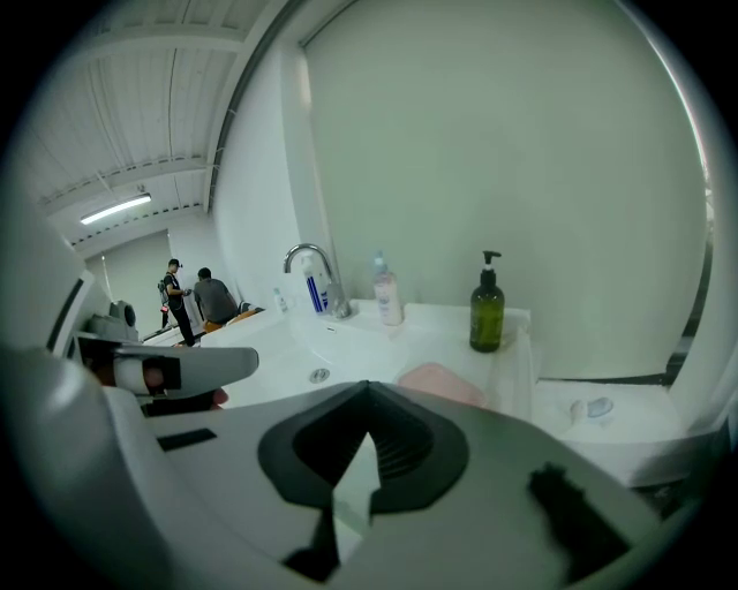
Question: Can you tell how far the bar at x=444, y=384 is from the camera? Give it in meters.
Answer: I'd estimate 0.227 m.

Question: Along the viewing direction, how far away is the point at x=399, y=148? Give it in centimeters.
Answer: It's about 49.1 cm away.

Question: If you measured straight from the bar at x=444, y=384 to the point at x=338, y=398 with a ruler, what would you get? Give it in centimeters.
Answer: It comes to 20.4 cm.

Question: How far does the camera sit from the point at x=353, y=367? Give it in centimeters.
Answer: Looks like 50.1 cm.

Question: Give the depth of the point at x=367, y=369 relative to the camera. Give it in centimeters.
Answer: Roughly 46.3 cm from the viewpoint.

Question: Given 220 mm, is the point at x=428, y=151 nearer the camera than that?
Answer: Nope.

